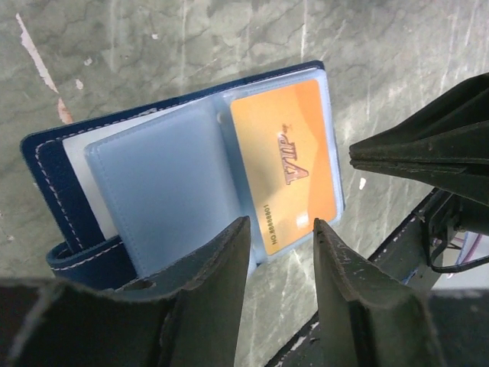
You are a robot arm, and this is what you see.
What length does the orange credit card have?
0.085 m
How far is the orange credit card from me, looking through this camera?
0.168 m
